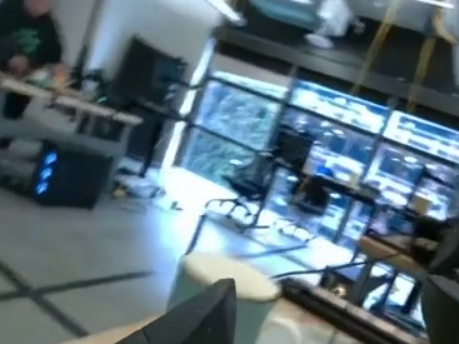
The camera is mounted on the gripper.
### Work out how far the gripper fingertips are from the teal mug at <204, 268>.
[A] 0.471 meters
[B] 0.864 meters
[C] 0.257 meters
[C]

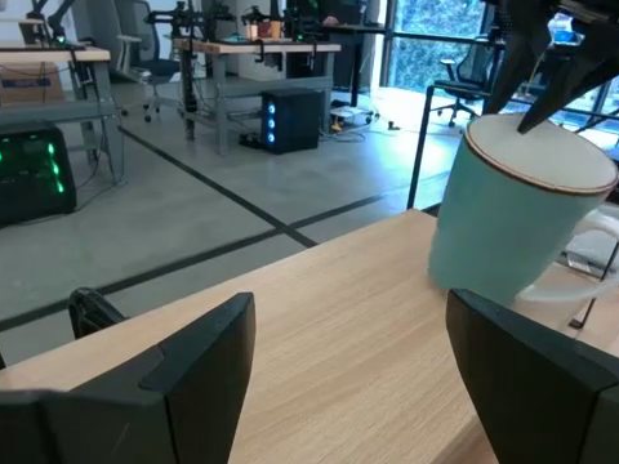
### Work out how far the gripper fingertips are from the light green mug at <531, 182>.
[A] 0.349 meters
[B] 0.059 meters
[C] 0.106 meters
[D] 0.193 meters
[D]

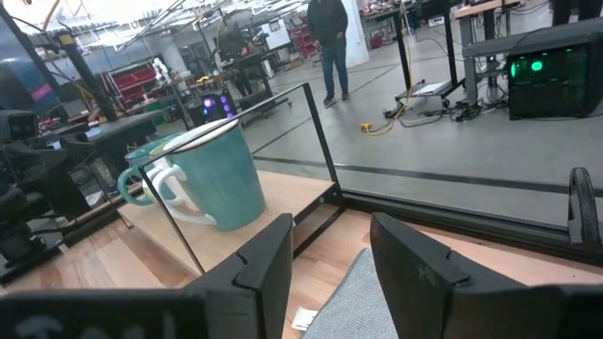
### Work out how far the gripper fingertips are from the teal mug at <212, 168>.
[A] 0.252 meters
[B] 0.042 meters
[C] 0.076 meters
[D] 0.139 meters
[A]

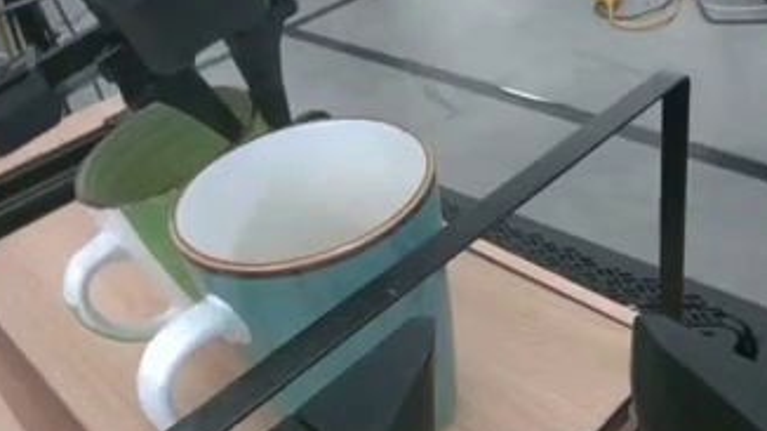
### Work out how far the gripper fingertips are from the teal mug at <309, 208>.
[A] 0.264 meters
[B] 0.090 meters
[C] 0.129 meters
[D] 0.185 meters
[D]

